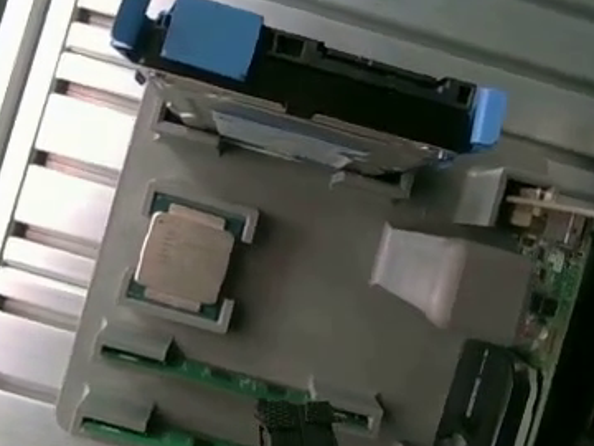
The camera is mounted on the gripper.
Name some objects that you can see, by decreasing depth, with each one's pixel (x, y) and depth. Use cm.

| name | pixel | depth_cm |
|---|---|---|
| green RAM module | [175, 364] | 32.4 |
| green circuit board | [558, 268] | 27.9 |

